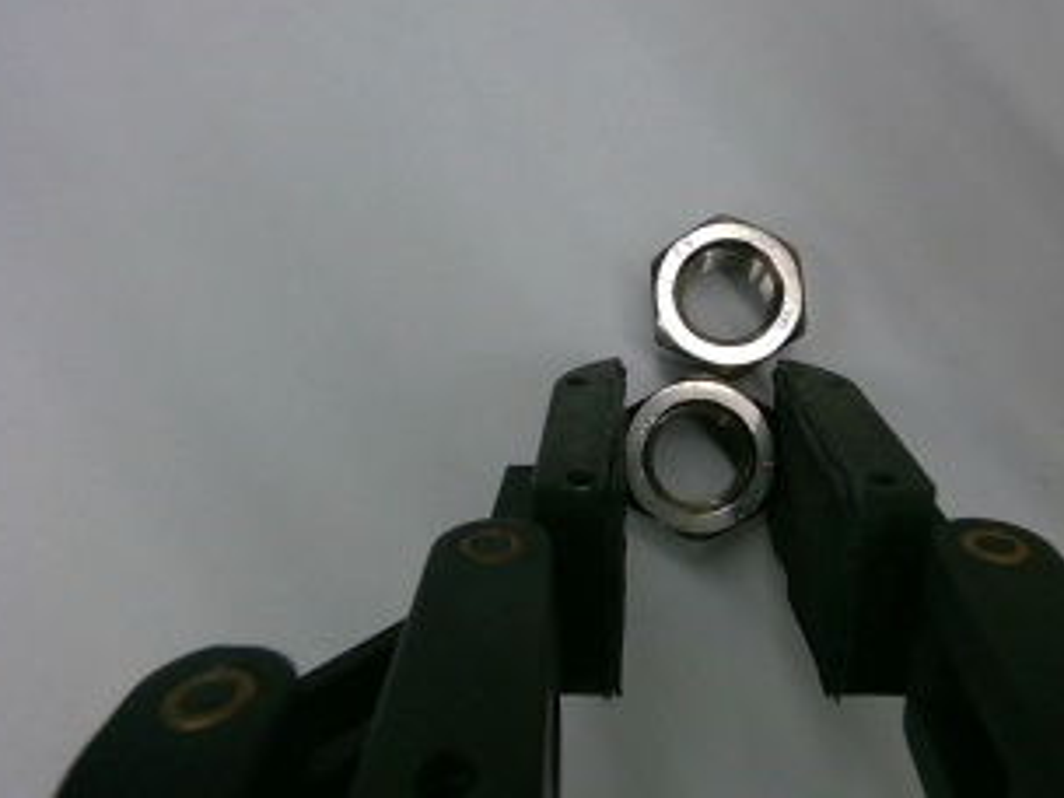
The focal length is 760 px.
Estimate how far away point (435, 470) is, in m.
0.12
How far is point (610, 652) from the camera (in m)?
0.08
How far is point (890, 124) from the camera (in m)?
0.12
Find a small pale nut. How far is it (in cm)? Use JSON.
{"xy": [733, 246], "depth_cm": 11.0}
